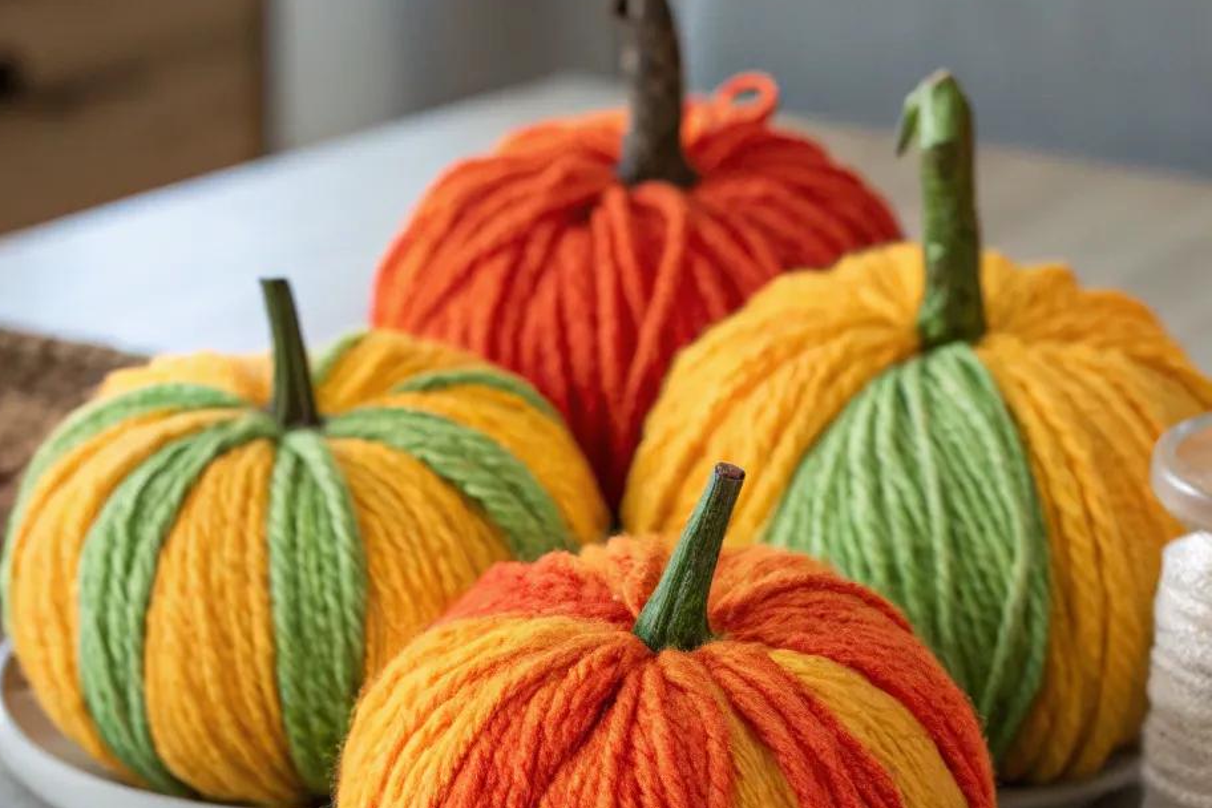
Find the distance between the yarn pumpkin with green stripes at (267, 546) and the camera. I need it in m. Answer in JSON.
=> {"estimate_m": 1.022}
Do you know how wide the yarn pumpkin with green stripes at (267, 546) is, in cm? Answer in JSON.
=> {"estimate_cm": 15.5}
